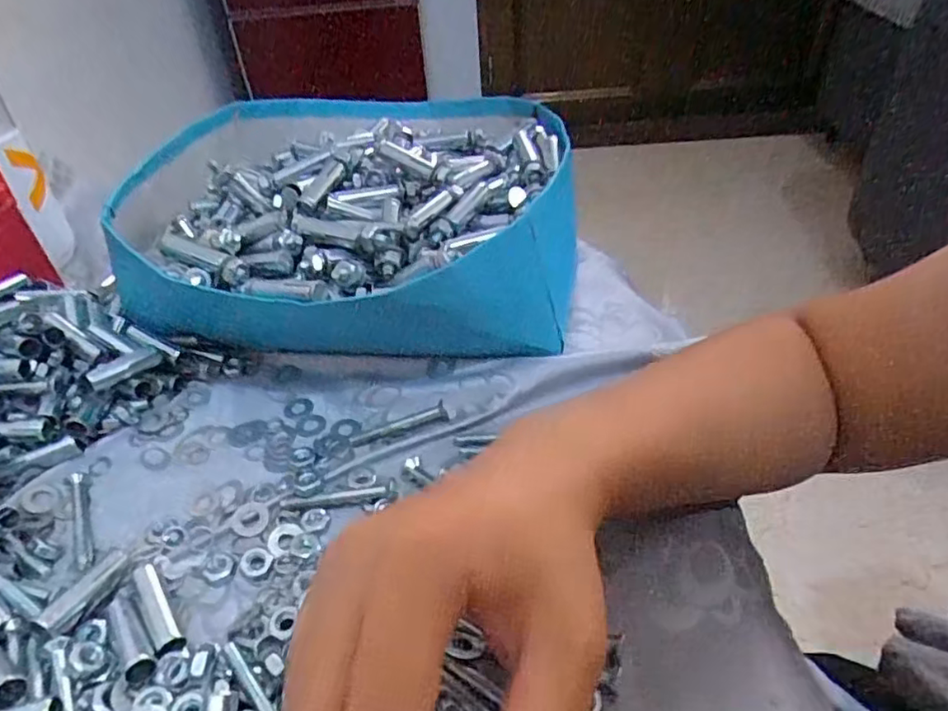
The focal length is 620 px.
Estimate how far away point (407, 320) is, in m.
0.39
